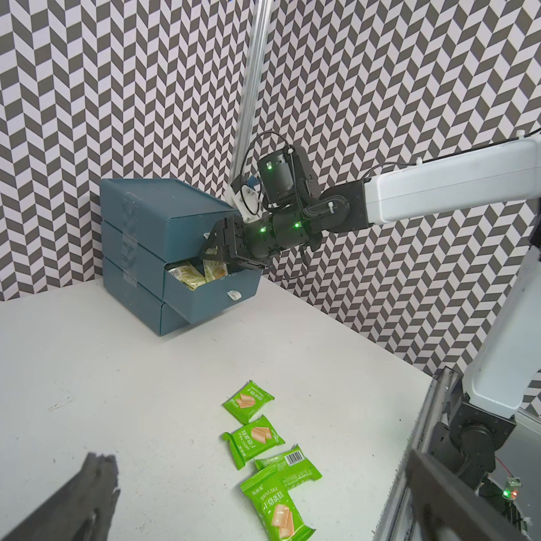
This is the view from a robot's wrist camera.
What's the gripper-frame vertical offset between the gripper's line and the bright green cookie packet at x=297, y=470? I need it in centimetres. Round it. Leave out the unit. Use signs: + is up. -31
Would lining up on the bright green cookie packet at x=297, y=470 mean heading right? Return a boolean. True
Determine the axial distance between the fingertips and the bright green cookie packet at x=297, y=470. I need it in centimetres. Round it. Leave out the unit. 20
